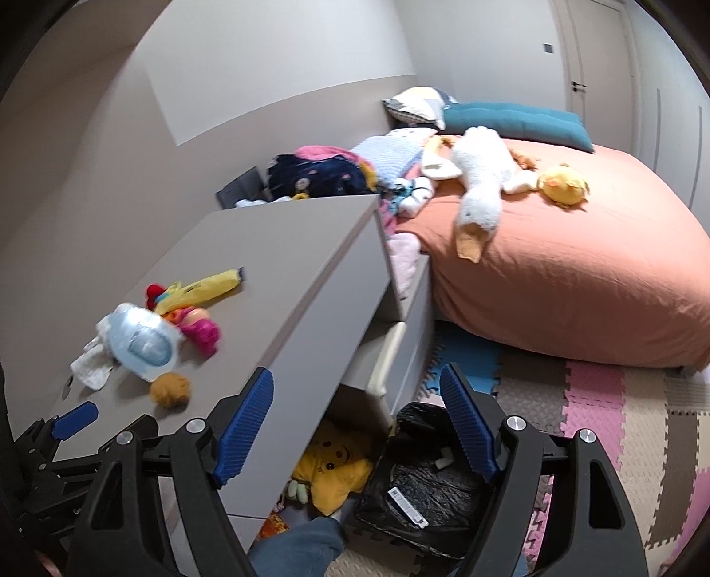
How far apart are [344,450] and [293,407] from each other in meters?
0.576

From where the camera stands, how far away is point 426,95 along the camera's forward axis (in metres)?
1.489

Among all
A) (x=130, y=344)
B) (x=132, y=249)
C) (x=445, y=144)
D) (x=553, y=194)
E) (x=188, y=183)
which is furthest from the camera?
(x=445, y=144)

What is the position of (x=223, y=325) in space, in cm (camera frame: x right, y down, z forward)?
(-15.8, 3.0, 29.3)

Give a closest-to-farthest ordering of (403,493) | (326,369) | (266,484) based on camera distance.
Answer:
(266,484) < (326,369) < (403,493)

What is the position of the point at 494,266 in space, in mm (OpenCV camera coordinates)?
(397, -96, 715)

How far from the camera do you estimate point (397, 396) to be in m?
0.693

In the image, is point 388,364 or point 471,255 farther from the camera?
point 471,255

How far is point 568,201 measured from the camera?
0.729 metres

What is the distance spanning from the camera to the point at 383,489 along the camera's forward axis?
66.7 centimetres

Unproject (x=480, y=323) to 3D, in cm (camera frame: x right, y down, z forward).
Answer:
(42.6, 8.4, 87.2)

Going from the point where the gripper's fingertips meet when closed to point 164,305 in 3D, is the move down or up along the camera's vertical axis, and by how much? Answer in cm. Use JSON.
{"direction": "up", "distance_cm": 2.8}

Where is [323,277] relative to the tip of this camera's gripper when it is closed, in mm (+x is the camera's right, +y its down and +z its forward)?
(-42, -63, 194)

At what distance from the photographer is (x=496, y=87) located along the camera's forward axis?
1765 mm

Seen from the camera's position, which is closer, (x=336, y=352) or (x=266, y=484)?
(x=266, y=484)

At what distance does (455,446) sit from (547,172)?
104.6 cm

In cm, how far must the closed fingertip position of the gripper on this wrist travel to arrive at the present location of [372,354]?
47.4

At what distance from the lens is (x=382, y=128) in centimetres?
150.1

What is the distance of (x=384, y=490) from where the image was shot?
67.1cm

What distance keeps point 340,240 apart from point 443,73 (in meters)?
2.773

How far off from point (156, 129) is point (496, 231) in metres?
0.980

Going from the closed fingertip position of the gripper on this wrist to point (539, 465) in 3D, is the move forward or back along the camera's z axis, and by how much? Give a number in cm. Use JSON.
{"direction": "back", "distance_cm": 7.6}

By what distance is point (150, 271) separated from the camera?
1.656 ft

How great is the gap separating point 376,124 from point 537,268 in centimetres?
130.8

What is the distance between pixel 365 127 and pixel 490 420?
1597 mm

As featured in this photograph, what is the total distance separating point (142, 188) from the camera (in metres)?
0.448

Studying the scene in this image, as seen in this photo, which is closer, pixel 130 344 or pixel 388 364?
pixel 130 344
